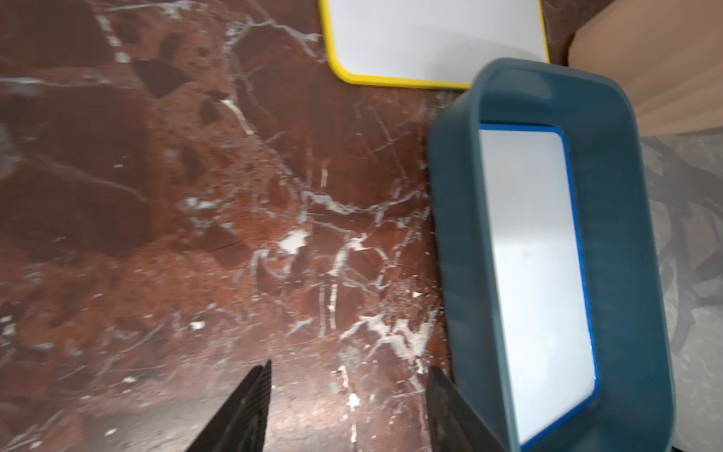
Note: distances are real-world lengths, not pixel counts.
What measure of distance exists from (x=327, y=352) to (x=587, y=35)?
18.63 inches

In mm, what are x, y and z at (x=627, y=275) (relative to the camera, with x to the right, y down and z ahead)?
(284, 49, 323)

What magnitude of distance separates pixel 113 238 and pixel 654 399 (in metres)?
0.494

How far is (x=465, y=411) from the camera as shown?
0.247 ft

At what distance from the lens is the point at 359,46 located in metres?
0.237

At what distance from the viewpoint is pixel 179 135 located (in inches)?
6.87

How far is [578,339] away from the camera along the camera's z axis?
0.342m

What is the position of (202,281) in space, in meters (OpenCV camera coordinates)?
(-0.102, 0.033, 0.177)

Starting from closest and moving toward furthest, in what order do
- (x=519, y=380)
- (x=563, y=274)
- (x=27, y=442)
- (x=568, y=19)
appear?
1. (x=27, y=442)
2. (x=519, y=380)
3. (x=563, y=274)
4. (x=568, y=19)

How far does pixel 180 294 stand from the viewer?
171 mm

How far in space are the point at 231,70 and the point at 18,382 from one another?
0.202m

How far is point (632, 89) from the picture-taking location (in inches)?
13.25

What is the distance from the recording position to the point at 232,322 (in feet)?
0.604

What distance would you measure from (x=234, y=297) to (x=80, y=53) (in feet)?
0.529

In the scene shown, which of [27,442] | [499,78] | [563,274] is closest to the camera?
[27,442]

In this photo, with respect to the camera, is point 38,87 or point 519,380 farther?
point 519,380

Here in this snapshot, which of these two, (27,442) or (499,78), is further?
(499,78)

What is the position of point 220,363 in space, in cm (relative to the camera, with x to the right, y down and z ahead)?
(-9.1, 8.2, 18.0)

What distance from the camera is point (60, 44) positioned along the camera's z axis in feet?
0.486

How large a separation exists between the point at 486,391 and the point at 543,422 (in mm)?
155

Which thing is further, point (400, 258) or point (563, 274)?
point (563, 274)

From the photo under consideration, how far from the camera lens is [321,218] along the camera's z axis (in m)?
0.217

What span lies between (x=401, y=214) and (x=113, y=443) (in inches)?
9.20
